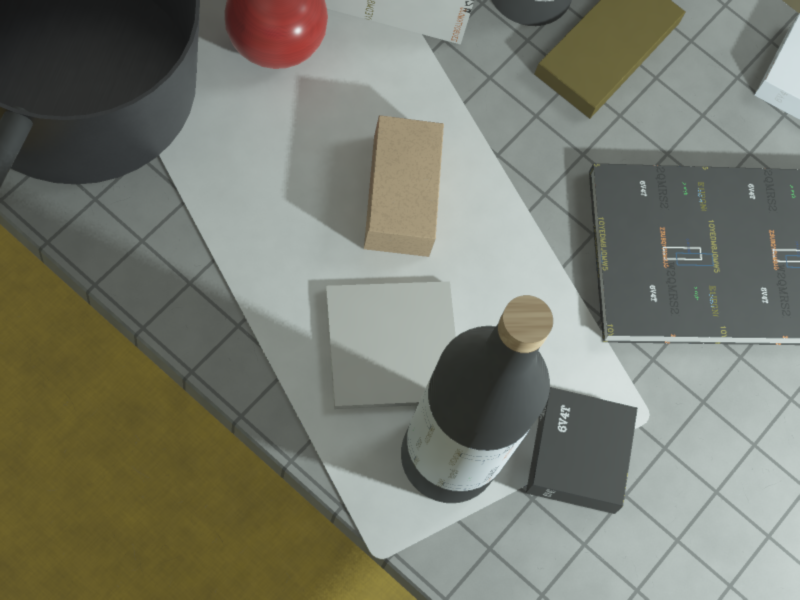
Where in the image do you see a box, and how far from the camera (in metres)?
(606, 49), 1.288 metres

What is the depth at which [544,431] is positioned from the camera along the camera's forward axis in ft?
3.771

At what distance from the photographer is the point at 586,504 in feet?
3.773

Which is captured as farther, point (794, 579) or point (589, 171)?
point (589, 171)

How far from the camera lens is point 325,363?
117.5 centimetres

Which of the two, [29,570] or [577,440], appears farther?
[29,570]

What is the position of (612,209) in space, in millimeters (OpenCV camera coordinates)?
(174, -74, 1235)

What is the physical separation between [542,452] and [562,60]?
0.347 metres

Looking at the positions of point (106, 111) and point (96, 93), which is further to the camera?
point (96, 93)

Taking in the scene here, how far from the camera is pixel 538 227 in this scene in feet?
4.068

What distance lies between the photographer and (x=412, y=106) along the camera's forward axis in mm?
1266

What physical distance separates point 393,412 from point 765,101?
1.441ft

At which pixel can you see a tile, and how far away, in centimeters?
(386, 341), 117.8 centimeters

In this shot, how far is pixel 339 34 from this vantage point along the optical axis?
50.49 inches

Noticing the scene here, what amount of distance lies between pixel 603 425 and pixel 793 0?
73.8 centimetres

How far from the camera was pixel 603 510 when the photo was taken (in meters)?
1.156

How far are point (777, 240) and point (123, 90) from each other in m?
0.551

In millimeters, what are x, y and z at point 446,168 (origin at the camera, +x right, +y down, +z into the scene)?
(38, -109, 1249)

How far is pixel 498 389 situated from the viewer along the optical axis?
0.943m
